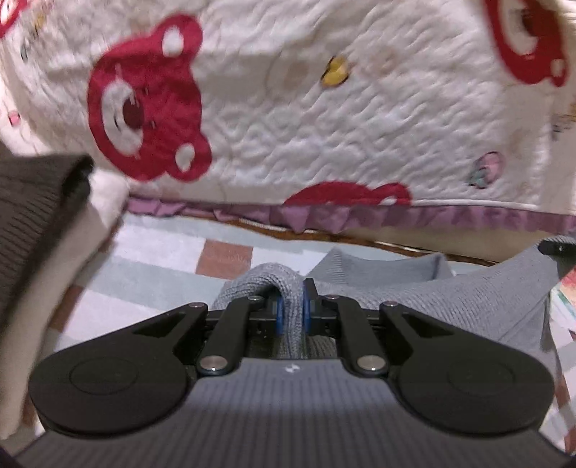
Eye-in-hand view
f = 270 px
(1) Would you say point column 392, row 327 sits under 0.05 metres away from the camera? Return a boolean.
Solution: false
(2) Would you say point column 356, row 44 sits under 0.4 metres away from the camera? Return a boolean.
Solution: true
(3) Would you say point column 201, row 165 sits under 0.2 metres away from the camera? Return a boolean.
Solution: false
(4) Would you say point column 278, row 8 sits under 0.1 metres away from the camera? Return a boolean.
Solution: false
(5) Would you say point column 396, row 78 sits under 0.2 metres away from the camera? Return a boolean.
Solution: false
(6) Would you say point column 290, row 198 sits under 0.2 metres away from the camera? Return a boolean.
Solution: false
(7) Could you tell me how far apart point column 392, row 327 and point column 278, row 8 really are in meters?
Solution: 0.327 metres
